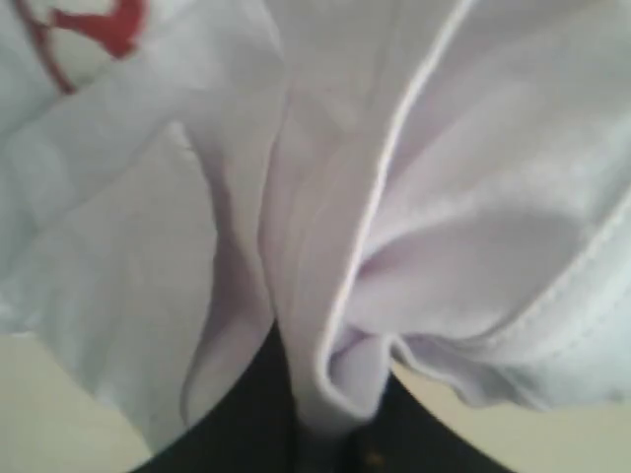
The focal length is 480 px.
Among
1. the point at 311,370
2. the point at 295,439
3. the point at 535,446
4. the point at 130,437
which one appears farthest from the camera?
the point at 130,437

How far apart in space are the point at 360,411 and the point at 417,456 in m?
0.014

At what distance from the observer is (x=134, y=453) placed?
30.0cm

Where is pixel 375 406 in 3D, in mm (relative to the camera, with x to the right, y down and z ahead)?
(10, 30, 78)

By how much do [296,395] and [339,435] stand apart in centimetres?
1.2

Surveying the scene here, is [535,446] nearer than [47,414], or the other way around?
[535,446]

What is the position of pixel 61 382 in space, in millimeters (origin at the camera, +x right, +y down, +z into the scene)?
(-153, 100, 298)

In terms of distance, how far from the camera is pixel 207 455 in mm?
63

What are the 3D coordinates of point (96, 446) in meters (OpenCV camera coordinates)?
(-0.137, 0.144, 0.309)

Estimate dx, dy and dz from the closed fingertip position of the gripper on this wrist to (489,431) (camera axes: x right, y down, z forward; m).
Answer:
(0.079, 0.064, 0.100)

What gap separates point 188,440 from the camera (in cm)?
6.7

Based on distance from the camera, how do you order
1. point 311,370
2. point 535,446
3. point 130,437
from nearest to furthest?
point 311,370 < point 535,446 < point 130,437

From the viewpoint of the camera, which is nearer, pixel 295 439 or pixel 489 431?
pixel 295 439

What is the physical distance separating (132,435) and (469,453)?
0.924 feet

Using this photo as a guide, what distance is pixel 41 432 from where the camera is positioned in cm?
32.0

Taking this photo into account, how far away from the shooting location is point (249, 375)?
8.8cm

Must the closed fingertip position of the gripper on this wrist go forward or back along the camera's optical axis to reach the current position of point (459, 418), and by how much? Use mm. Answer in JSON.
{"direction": "forward", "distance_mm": 102}

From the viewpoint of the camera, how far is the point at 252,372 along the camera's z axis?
3.49 inches

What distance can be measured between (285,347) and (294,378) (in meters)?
0.012

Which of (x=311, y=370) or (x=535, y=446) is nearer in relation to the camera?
(x=311, y=370)

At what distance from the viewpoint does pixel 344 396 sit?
0.081 m

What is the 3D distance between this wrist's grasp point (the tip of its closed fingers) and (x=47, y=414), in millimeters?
272

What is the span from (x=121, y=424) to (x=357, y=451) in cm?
27.6

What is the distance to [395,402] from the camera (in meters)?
0.079

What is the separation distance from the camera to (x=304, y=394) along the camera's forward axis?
0.082m

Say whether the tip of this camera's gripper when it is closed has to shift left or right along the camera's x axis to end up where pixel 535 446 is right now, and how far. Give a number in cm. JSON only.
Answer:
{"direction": "right", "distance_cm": 9.8}

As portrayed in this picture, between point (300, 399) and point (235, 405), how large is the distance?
1.1cm
